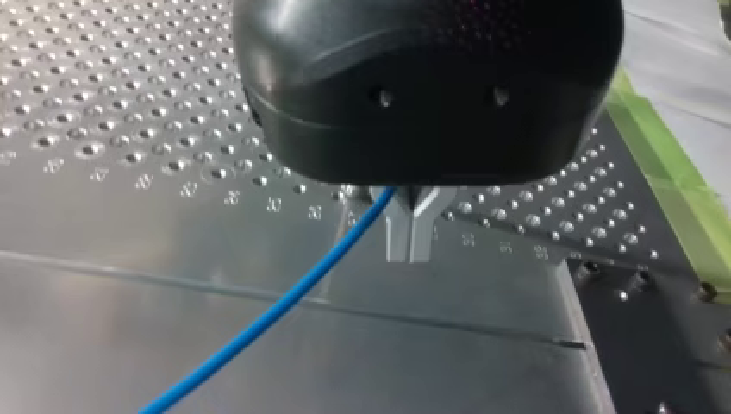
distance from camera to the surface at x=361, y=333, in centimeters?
21.3 cm.
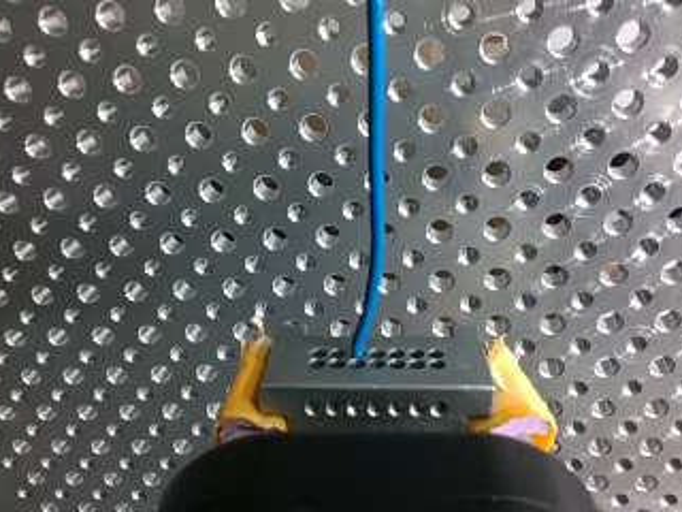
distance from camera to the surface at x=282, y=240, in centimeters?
24.3 cm.
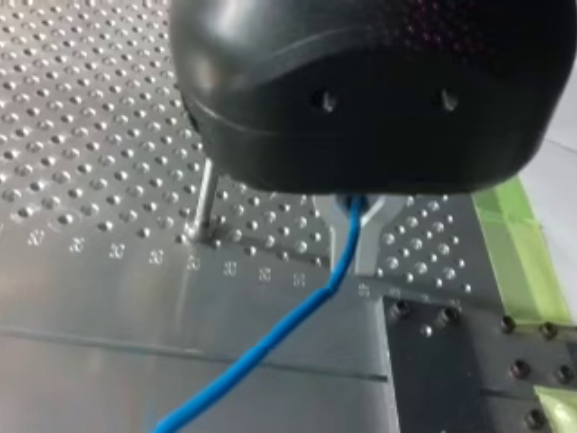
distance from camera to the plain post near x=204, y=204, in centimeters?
30.2 cm.
